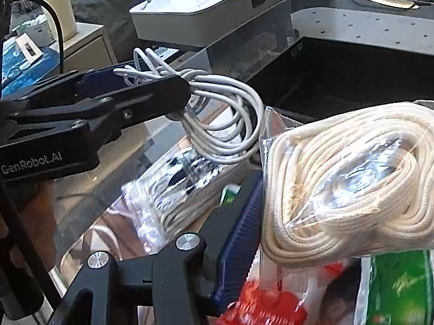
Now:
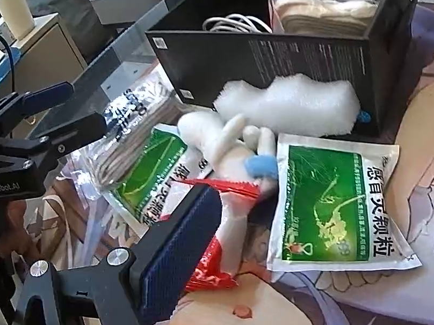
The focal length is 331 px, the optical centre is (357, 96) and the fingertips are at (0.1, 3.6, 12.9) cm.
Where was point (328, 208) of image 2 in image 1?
[403, 288]
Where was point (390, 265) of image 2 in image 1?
out of view
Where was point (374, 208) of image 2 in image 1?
out of view
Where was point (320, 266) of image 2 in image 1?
out of view
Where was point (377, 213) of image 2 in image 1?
out of view
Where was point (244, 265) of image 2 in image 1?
out of view
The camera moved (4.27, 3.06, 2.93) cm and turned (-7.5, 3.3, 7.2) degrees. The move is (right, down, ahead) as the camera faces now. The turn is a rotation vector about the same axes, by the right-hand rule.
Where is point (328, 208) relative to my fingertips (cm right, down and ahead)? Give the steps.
Match in image 1: (403, 288)
Lens distortion: too large to triangulate
Depth by eye: about 15.0 cm
Right of the camera: about -1.4 cm
Down from the camera: about 5.3 cm
Offset = (right, down, depth) - fingertips = (-1.4, 5.3, 15.0) - (0.1, 3.6, 12.9) = (-1.5, 1.7, 2.1) cm
Between the fingers? no
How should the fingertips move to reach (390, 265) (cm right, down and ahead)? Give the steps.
Match in image 1: out of view, so can't triangulate
Depth by eye: about 14.0 cm
Right of the camera: about 1.5 cm
Down from the camera: about 7.9 cm
Offset = (right, down, depth) - fingertips = (1.5, 7.9, 14.0) - (0.1, 3.6, 12.9) = (1.4, 4.3, 1.1) cm
Between the fingers? no
